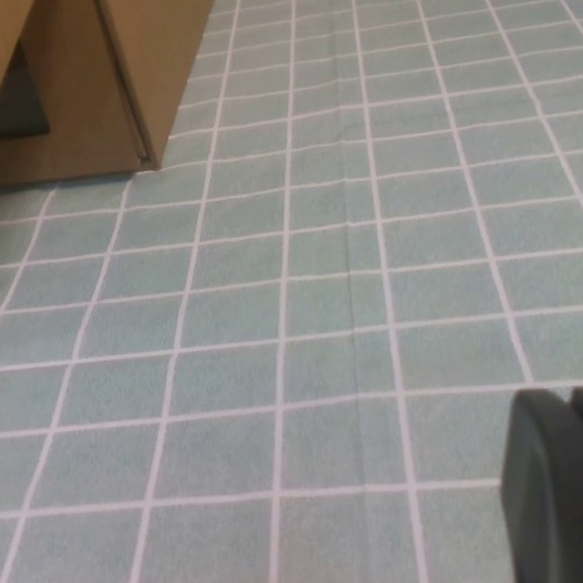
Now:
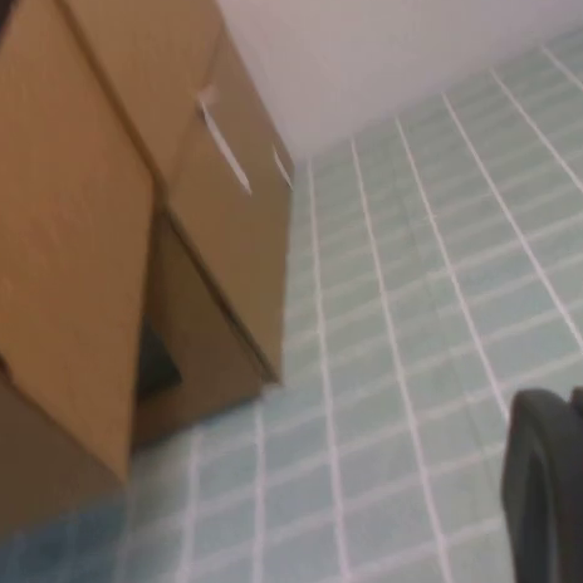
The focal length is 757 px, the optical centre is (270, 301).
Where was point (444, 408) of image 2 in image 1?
[322, 227]
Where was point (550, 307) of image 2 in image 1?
[455, 163]
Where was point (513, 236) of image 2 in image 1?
[437, 91]
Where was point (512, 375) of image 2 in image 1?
[398, 211]
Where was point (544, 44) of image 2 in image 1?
out of view
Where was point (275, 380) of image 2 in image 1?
[153, 163]
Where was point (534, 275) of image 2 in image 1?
[447, 131]
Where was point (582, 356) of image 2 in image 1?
[471, 208]
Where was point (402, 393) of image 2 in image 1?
[284, 205]
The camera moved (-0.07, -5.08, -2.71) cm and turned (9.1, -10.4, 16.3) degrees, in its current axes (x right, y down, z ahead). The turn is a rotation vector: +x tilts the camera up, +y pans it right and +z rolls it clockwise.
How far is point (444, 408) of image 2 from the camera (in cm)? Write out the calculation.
Match in image 1: (322, 227)
Lens distortion: small
With the camera's turn undone = (322, 227) rotated by (-9.1, 10.4, -16.3) degrees = (455, 314)
Disparity in y = 314 - 408 = -94 px
Pixels from centre = 314 - 301 = 13 px
Depth = (focal length · move down - pixels from centre · move ahead) / disparity = (757 · (-5.08) - 13 · (-2.71)) / (-94) = (-3845.56 - (-35.23)) / (-94) = -3810.33 / (-94) = 40.5 cm
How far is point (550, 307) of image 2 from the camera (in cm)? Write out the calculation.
Match in image 1: (455, 163)
Lens distortion: small
With the camera's turn undone = (455, 163) rotated by (-9.1, 10.4, -16.3) degrees = (569, 211)
Disparity in y = 211 - 307 = -96 px
Pixels from centre = 211 - 301 = -90 px
Depth = (focal length · move down - pixels from centre · move ahead) / disparity = (757 · (-5.08) - (-90) · (-2.71)) / (-96) = (-3845.56 - 243.9) / (-96) = -4089.46 / (-96) = 42.6 cm
